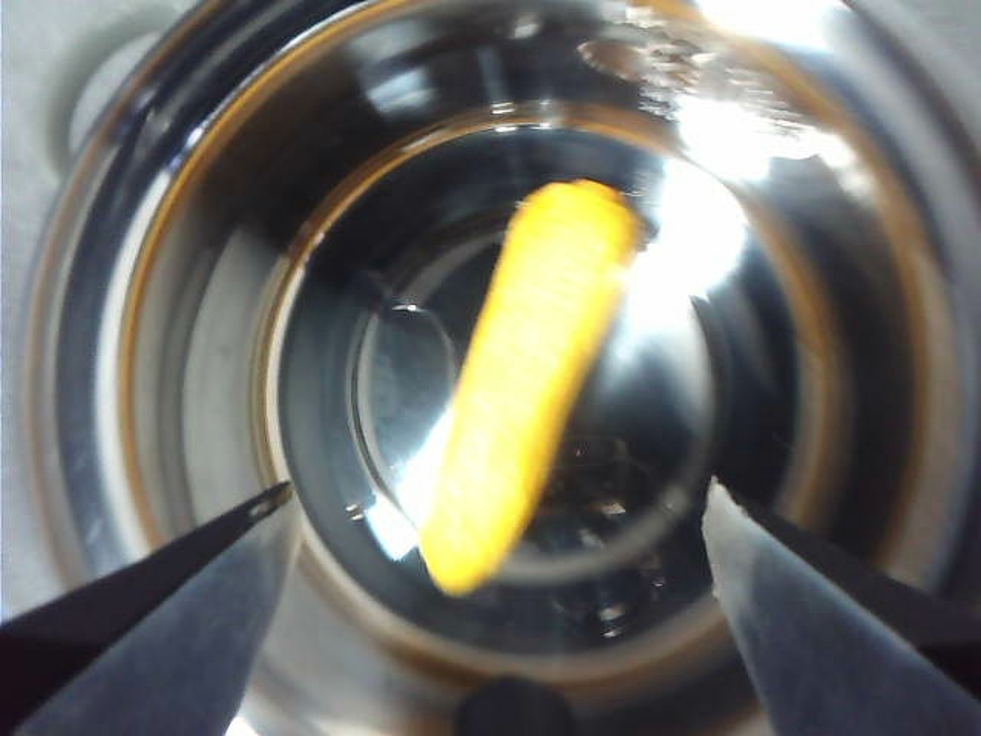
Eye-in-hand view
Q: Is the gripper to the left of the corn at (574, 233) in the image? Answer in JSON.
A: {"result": true}
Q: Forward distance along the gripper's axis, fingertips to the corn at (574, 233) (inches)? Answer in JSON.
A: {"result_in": 3.6}
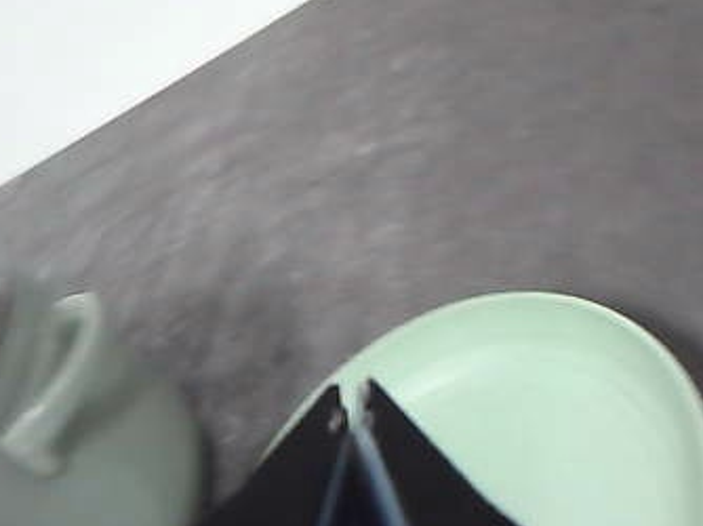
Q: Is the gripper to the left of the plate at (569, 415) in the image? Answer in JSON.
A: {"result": true}
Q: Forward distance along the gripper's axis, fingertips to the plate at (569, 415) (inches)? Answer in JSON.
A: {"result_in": 7.2}
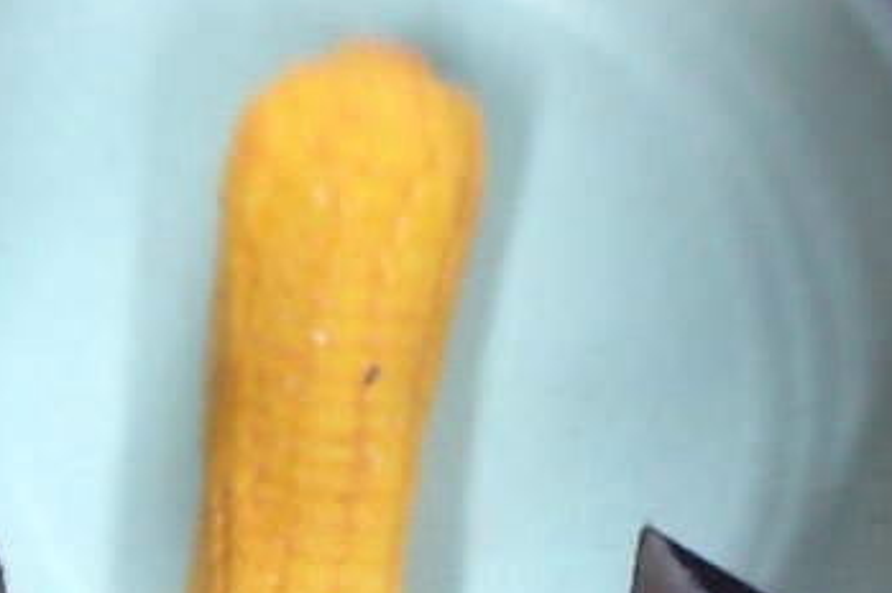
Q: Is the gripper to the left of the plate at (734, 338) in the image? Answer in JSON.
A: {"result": true}
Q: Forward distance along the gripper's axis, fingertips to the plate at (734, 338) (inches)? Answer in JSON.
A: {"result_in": 2.7}
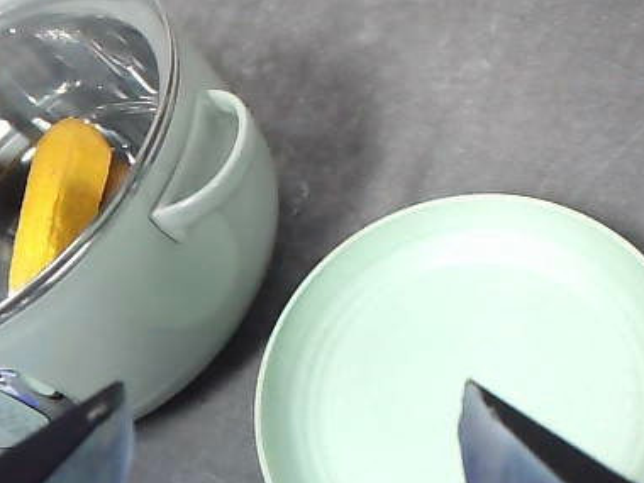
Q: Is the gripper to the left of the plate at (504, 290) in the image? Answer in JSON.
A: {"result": true}
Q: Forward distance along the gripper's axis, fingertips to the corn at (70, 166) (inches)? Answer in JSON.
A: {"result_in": 12.5}
